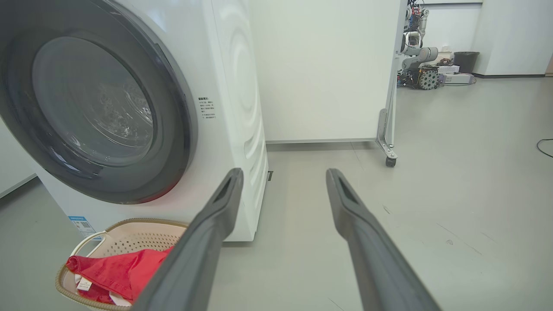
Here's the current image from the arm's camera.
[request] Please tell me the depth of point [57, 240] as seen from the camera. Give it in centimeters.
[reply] 78.9 cm
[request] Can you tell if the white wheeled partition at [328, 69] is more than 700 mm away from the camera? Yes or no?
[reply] yes
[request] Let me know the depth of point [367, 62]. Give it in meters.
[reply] 0.951 m
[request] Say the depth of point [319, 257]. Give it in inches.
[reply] 25.0 in
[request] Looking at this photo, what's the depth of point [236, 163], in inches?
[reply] 20.9 in
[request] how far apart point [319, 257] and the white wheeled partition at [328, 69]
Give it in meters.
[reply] 0.830 m
